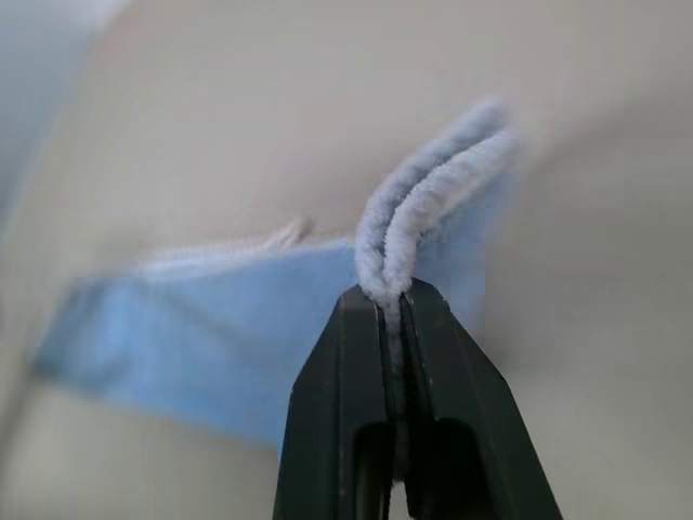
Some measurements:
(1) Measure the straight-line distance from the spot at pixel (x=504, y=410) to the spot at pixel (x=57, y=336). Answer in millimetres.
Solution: 367
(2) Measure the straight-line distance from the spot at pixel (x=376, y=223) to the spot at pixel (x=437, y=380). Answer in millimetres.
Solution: 36
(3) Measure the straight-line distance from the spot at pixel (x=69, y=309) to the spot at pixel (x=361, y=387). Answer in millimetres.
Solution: 349
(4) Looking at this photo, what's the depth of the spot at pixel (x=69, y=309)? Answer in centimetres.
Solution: 33.4
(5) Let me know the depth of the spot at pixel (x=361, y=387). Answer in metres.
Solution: 0.062
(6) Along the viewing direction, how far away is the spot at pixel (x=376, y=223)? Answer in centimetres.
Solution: 8.8
